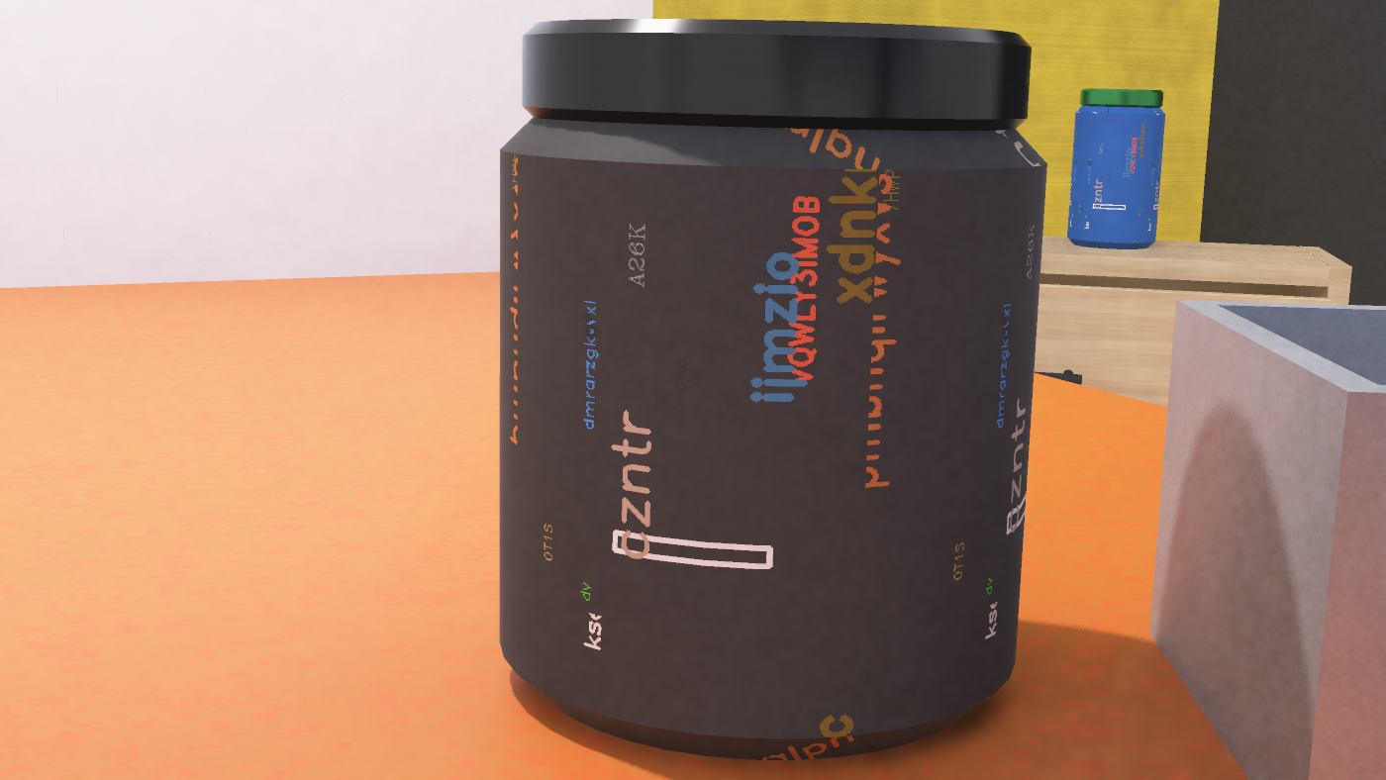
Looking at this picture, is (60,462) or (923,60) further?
(60,462)

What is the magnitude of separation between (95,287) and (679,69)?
60.2 centimetres

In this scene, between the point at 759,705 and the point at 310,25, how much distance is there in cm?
63.2

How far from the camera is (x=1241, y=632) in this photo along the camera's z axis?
245 mm

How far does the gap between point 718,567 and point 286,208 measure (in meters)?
0.617

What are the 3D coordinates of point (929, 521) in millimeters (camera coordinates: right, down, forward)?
(35, 19, 236)

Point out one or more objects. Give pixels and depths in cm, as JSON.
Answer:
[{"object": "jar", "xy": [766, 378], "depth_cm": 22.5}]

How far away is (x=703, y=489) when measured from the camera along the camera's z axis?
229mm

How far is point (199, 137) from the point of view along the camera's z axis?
2.542 feet

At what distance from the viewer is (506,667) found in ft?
0.912

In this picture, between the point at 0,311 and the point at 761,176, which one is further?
the point at 0,311

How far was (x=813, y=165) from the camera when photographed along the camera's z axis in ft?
0.722

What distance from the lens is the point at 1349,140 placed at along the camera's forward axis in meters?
2.393

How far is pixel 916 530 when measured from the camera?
235 millimetres

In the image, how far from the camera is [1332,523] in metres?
0.208

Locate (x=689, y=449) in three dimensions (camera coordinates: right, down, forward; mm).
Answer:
(-1, 9, 229)

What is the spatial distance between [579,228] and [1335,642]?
0.386 ft
